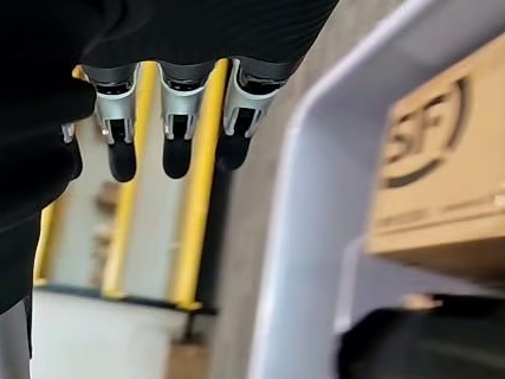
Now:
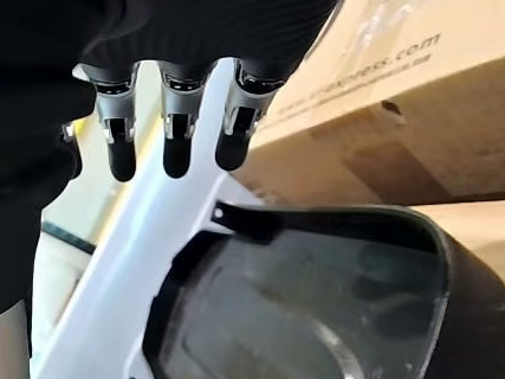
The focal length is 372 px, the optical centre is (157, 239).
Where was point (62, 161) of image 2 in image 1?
on the gripper
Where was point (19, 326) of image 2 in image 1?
on the gripper
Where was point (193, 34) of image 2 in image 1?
on the gripper
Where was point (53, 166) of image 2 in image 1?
on the gripper
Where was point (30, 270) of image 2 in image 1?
on the gripper
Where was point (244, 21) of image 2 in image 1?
on the gripper
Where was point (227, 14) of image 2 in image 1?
on the gripper
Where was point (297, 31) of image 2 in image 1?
on the gripper
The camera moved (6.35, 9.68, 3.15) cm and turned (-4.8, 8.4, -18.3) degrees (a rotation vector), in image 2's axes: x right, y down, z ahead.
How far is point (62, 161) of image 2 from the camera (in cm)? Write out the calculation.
Match in image 1: it moves with the camera, so can't triangulate
Depth: about 6.5 cm
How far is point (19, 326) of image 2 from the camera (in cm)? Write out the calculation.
Match in image 1: it moves with the camera, so can't triangulate
Depth: about 7.7 cm
